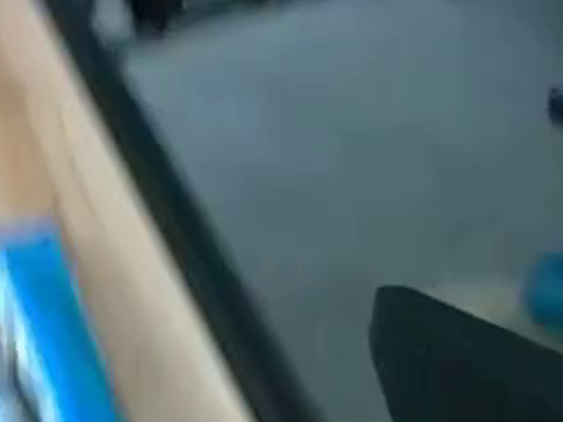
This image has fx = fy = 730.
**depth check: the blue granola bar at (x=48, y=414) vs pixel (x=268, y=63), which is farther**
pixel (x=268, y=63)

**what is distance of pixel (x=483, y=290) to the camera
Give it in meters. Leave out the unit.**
1.234

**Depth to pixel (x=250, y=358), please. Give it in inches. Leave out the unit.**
10.5

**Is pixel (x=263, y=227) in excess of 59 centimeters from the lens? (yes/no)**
yes

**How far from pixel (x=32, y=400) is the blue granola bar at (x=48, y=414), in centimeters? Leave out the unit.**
0.7

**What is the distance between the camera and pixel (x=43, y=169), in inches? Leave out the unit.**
11.3

